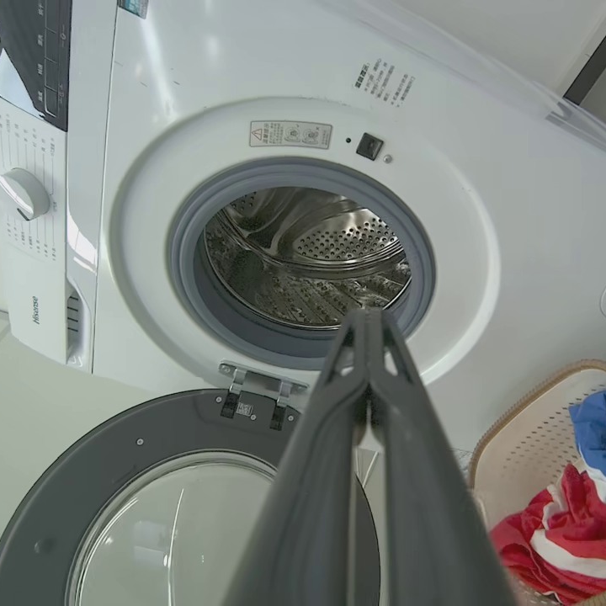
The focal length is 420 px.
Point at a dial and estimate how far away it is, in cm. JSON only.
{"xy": [23, 194], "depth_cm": 44.0}
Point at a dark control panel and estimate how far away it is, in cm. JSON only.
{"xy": [29, 50], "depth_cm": 36.0}
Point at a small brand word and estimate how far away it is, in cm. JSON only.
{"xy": [35, 310], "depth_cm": 57.4}
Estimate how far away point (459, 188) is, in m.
0.447
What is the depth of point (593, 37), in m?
0.822
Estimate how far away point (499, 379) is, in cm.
62.5
